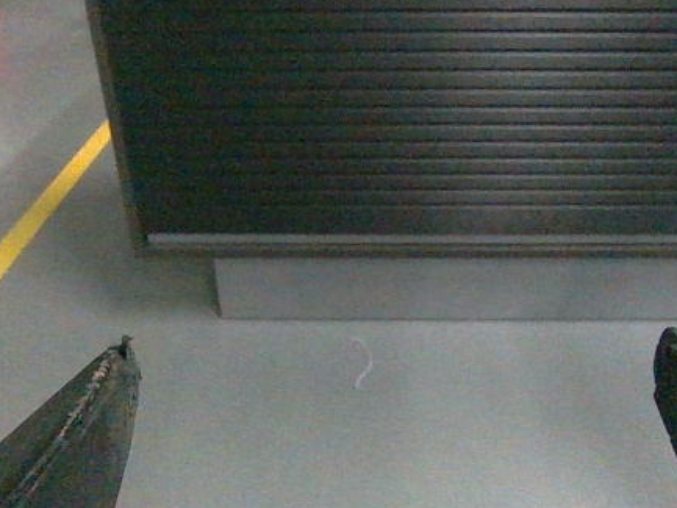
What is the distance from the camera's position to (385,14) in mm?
693

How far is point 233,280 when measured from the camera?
92.5cm

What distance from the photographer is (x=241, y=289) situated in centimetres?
93.7

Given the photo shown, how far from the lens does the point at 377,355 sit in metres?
0.910

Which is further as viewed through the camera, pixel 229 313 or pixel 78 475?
pixel 229 313

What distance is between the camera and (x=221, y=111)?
75.3 centimetres

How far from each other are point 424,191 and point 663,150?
29.2cm

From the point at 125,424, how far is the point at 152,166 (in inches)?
28.56

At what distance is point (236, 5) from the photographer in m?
0.701

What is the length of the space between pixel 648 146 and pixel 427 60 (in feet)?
0.954

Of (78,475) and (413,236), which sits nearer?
(78,475)

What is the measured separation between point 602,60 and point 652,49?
0.177 feet

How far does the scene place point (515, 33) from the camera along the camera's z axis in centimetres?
70.0

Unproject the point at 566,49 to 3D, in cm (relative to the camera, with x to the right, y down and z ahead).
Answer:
(26.0, -23.5, 70.9)

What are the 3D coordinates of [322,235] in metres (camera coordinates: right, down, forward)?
(-0.021, -0.026, 0.841)

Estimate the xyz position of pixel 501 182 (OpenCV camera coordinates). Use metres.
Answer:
(0.204, -0.091, 0.787)

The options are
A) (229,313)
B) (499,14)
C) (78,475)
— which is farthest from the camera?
(229,313)

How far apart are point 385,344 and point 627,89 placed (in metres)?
0.467

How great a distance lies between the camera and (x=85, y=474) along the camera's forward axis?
83 mm

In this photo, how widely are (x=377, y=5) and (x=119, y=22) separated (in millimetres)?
288

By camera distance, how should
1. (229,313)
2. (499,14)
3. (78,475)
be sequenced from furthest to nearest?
(229,313) > (499,14) > (78,475)

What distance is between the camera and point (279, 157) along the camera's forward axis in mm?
783

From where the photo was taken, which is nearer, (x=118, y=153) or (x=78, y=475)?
(x=78, y=475)
